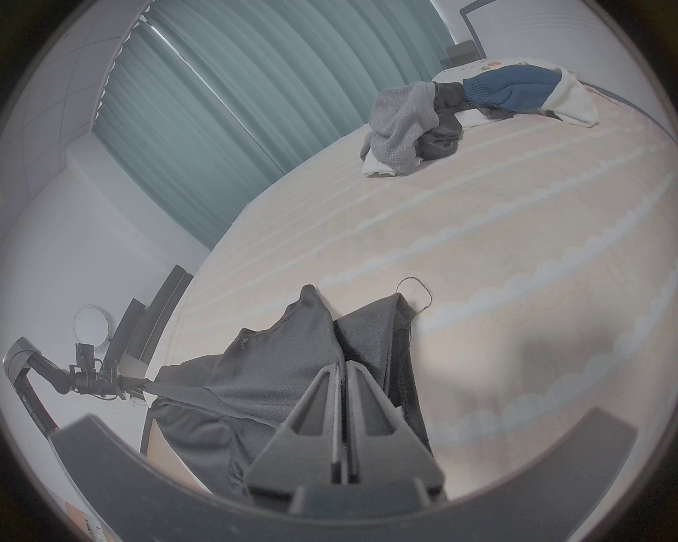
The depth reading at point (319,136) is 118.5 centimeters.
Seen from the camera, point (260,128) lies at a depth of 114.6 centimeters.
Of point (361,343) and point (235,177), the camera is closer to point (361,343).
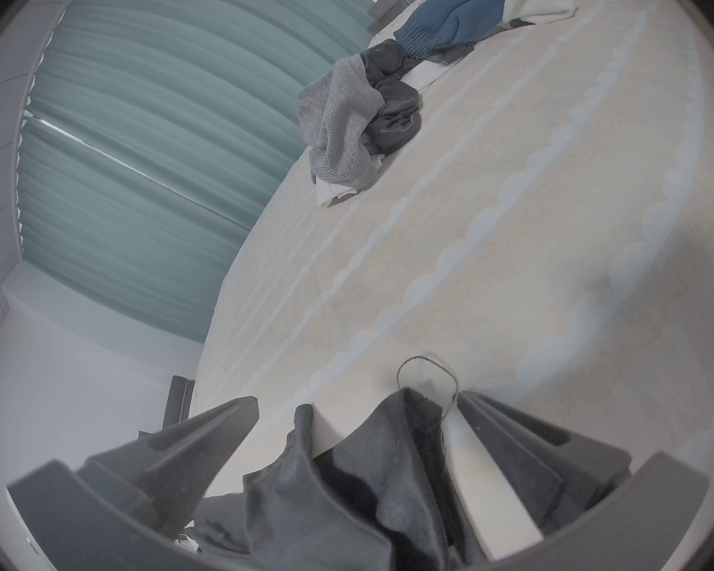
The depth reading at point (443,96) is 20.8 centimeters.
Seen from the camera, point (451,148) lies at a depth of 16.3 centimeters.
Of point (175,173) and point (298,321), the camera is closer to point (298,321).
